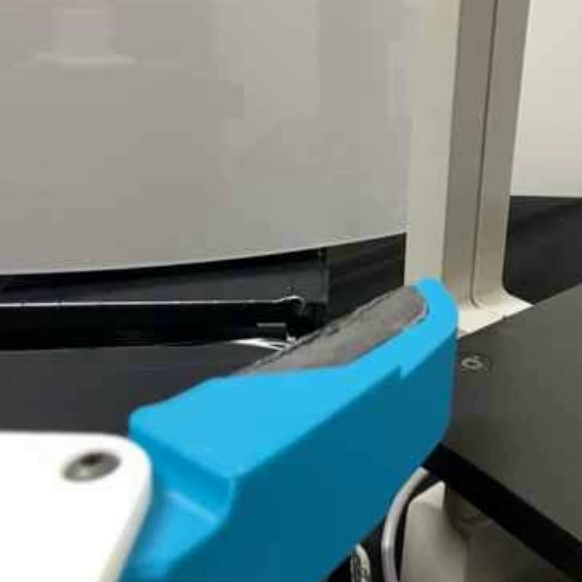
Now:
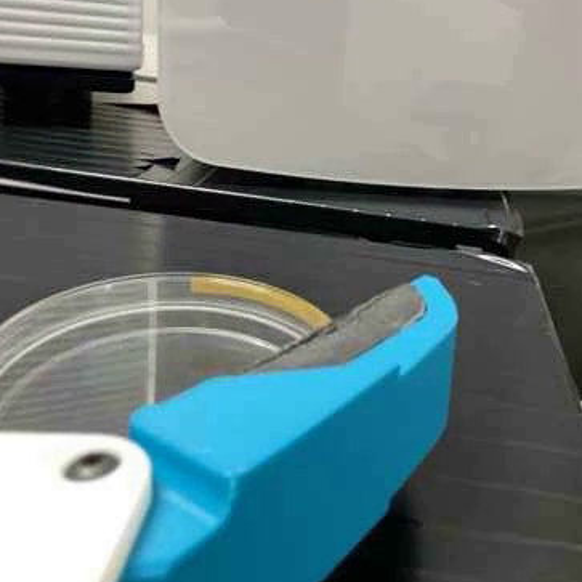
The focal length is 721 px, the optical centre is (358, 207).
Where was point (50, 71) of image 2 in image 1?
out of view
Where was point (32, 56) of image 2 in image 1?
out of view
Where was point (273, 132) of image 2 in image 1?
[31, 228]
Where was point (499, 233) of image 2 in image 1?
[300, 304]
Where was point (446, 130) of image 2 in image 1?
[235, 196]
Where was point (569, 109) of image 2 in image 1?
[366, 154]
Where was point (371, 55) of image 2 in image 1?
[128, 129]
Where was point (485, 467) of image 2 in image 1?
out of view
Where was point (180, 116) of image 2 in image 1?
out of view
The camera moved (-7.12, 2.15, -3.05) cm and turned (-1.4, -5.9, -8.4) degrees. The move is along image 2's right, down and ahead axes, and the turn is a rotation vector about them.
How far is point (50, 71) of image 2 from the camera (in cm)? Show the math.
In image 1: out of view, so can't triangulate
Depth ≈ 48.2 cm
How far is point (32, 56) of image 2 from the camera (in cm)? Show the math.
In image 1: out of view, so can't triangulate
Depth ≈ 46.2 cm
